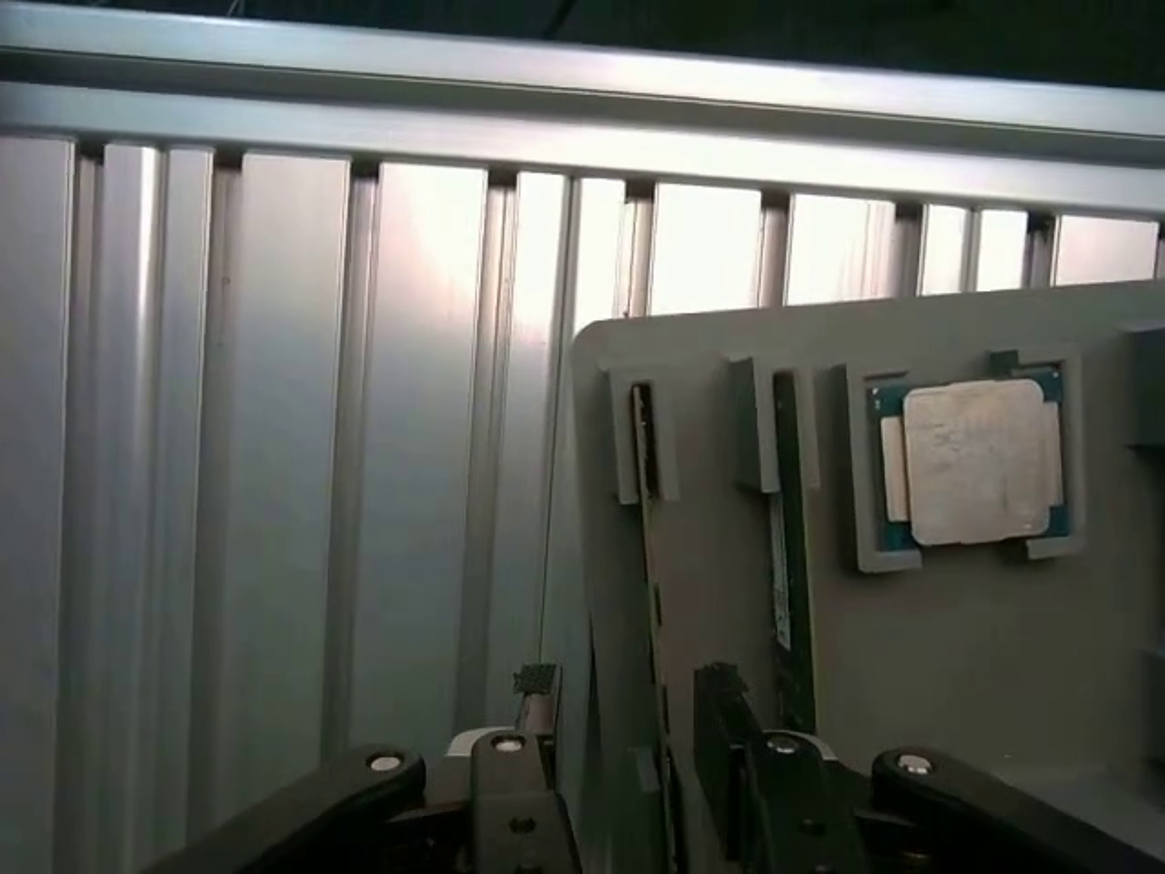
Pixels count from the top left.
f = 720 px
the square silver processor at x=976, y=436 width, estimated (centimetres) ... 4.2
